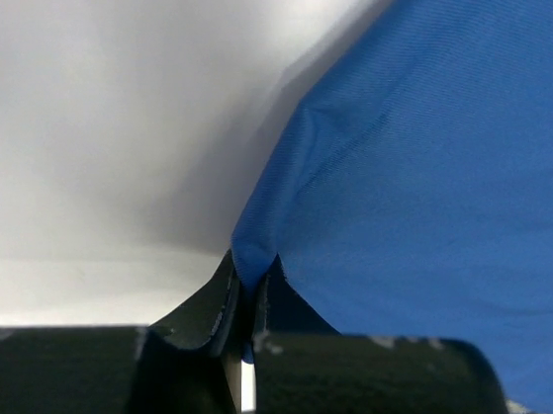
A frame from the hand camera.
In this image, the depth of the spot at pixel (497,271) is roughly 179 mm.
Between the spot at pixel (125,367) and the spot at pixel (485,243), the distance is 166 mm.
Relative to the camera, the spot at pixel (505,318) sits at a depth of 209 mm.
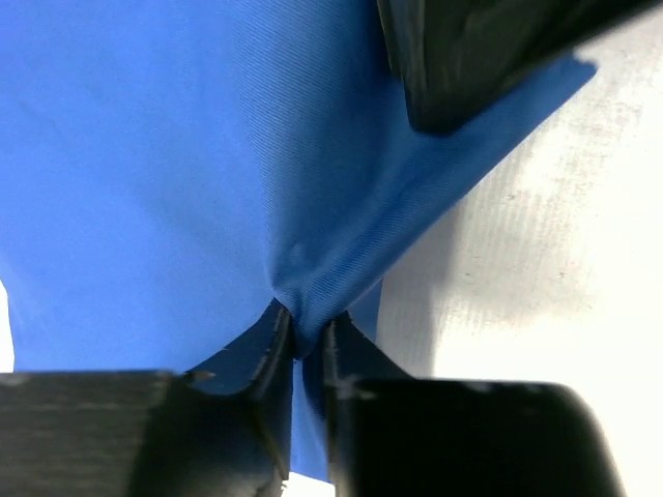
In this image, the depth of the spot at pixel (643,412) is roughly 157 mm.
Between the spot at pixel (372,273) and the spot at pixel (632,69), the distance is 108 mm.
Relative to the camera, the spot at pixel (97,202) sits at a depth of 215 mm.
